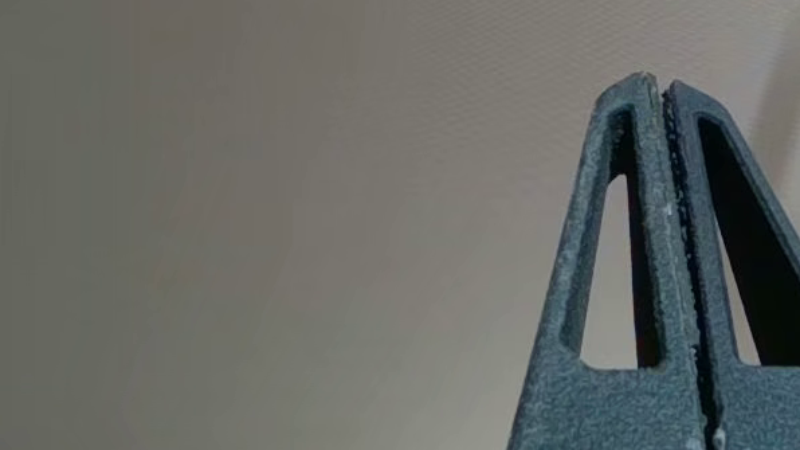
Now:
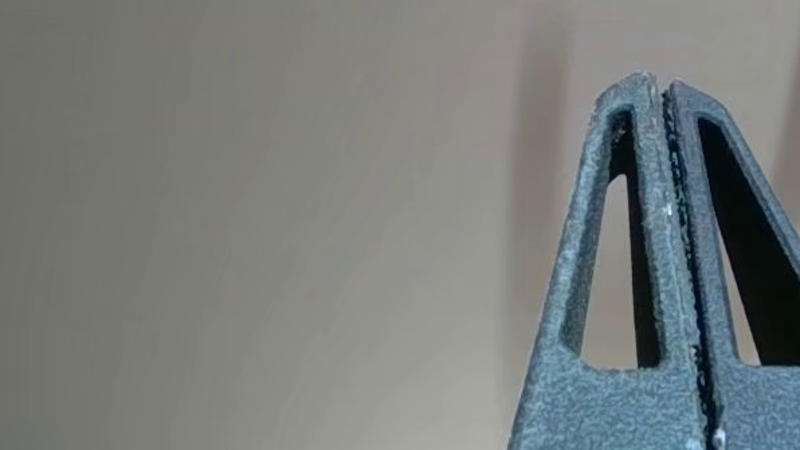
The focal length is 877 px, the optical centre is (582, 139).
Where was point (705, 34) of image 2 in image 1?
out of view
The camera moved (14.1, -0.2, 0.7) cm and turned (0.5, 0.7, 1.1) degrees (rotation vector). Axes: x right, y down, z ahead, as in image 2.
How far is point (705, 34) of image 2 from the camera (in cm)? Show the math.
In image 1: out of view, so can't triangulate
Depth by eye ≈ 51.7 cm
